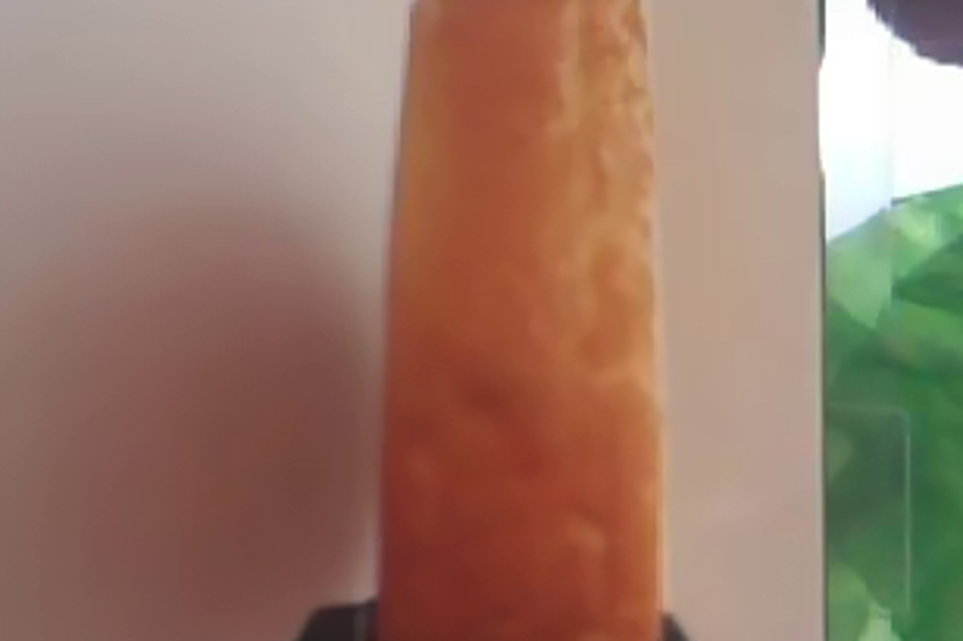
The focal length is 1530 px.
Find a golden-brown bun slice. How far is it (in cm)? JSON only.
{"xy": [517, 639], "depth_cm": 9.3}
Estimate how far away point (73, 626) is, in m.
0.15
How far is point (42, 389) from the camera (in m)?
0.14
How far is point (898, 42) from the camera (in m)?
0.25
